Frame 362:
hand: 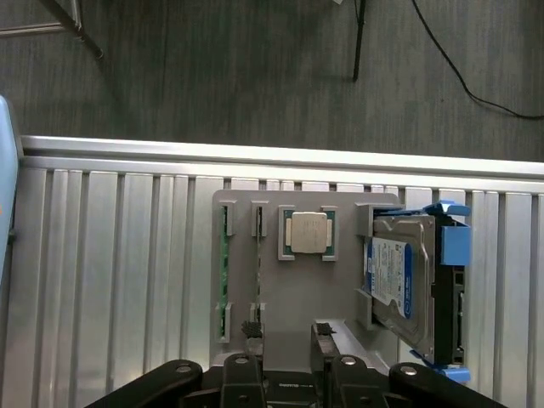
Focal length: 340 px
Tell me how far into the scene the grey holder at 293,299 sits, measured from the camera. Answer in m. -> 0.367 metres
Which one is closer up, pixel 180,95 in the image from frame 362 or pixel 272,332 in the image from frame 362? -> Pixel 272,332 in the image from frame 362
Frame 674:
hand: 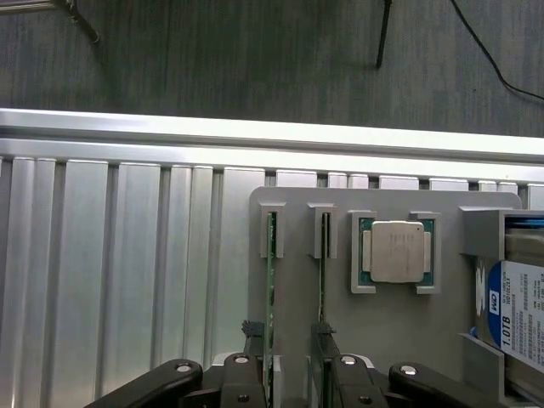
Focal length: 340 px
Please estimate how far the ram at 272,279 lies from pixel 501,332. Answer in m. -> 0.154 metres
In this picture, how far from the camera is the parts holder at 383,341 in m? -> 0.246 metres
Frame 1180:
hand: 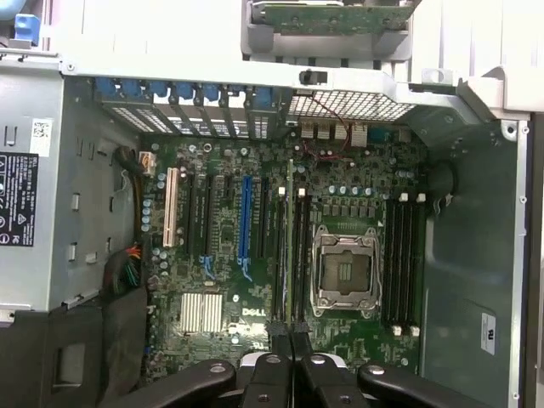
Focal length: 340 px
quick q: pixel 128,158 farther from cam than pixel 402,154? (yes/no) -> No
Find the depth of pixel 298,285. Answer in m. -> 0.379 metres
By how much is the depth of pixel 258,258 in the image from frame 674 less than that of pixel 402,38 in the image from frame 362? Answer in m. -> 1.015 metres
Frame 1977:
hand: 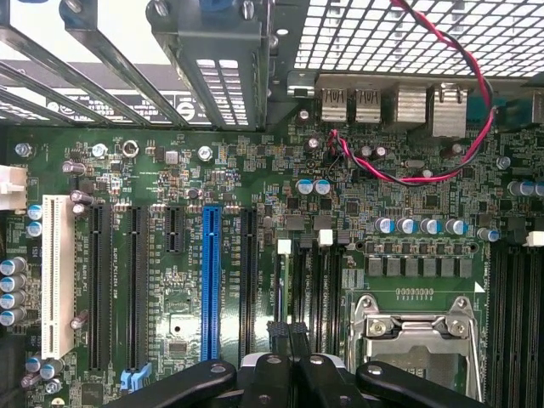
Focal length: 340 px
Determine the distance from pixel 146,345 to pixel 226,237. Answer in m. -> 0.077 metres
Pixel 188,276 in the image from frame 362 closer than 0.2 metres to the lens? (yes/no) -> No
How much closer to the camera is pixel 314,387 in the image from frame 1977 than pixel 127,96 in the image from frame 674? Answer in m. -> 0.990 metres
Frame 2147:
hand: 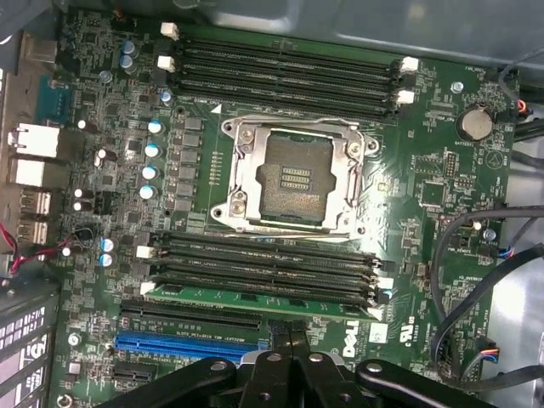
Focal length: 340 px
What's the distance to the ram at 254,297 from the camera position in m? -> 0.209 metres
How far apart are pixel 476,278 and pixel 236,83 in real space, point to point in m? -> 0.206 metres
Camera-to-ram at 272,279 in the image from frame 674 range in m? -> 0.237 metres
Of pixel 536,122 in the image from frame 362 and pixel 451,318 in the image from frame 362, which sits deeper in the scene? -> Pixel 536,122 in the image from frame 362
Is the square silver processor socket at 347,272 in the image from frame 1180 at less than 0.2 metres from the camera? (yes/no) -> No
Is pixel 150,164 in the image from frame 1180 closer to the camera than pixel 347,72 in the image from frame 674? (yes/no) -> Yes
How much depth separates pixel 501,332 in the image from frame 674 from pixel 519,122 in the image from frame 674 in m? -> 0.921 metres
